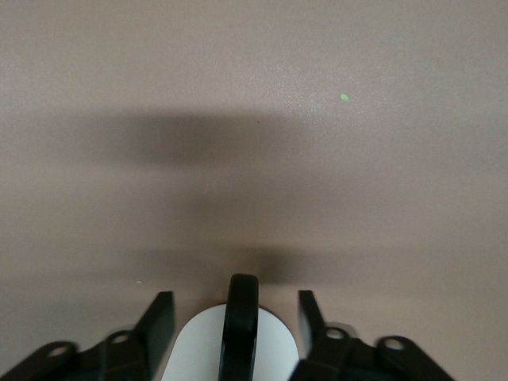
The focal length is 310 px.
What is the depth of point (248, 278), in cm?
17.6
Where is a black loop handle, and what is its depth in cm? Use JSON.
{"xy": [240, 325], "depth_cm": 15.2}
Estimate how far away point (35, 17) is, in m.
0.17
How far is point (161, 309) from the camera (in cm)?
13.7
